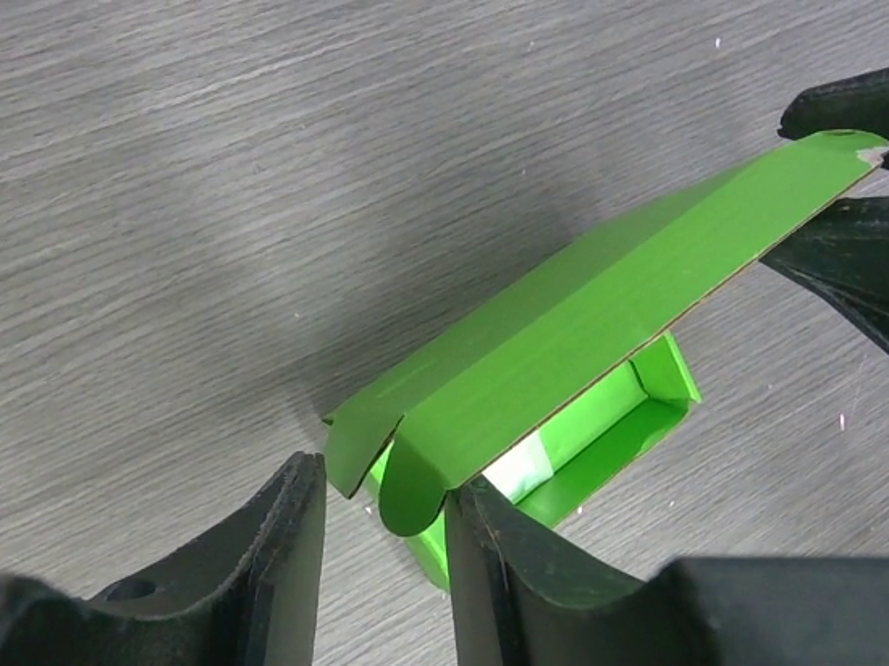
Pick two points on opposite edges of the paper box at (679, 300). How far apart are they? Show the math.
Real size ~ 13.8 cm
Edge pixels: (380, 512), (879, 160)
Size in the image = sqrt((879 - 380)**2 + (512 - 160)**2) = 611 px
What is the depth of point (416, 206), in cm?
23.7
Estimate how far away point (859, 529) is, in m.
0.332
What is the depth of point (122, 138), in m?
0.203
